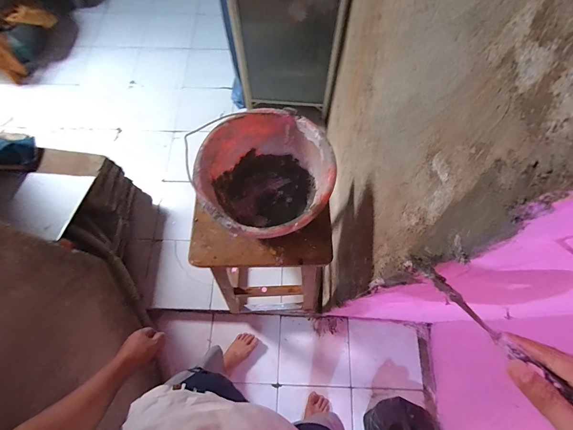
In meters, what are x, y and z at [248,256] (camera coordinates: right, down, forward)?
(-0.079, 0.086, 0.620)

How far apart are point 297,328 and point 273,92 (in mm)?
1083

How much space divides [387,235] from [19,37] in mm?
2339

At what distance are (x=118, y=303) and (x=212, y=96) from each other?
1260 millimetres

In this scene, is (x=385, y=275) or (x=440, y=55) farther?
(x=385, y=275)

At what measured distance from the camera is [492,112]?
8.88 inches

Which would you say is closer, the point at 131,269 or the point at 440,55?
the point at 440,55

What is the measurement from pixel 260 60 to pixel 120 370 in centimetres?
119.4

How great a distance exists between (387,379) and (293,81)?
4.421 ft

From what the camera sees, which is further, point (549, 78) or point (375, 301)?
point (375, 301)

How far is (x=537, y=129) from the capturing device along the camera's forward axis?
183 mm

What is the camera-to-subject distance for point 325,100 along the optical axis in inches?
56.23

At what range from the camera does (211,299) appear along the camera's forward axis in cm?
127.8

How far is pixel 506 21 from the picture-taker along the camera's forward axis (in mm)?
217

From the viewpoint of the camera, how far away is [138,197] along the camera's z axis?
1.459 metres

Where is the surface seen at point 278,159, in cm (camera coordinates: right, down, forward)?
(-1.9, -13.1, 70.2)

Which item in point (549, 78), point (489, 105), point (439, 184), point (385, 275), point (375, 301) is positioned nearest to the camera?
point (549, 78)

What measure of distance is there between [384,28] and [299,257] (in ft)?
1.580

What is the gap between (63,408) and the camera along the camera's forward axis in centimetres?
41.9

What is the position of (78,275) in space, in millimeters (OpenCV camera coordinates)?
(-702, 206, 1000)

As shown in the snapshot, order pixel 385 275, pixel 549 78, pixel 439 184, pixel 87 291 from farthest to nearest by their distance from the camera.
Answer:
1. pixel 87 291
2. pixel 385 275
3. pixel 439 184
4. pixel 549 78

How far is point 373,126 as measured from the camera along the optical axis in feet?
1.986

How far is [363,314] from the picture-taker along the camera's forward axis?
1312mm
